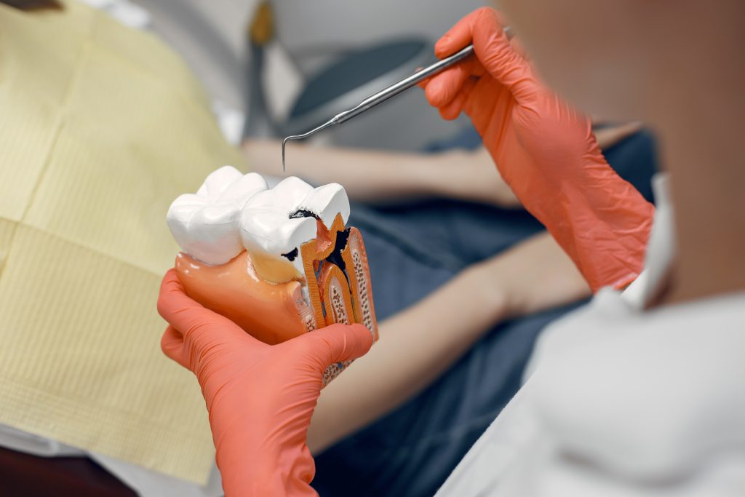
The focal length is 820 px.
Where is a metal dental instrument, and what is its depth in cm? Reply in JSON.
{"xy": [384, 95], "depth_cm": 44.0}
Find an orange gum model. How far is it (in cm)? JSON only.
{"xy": [295, 297], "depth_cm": 41.8}
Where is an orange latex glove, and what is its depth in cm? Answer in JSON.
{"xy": [543, 153], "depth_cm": 47.4}
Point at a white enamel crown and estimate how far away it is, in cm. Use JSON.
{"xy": [254, 219], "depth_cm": 40.8}
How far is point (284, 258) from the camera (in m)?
0.41
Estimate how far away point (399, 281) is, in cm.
64.0
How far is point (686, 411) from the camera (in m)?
0.29
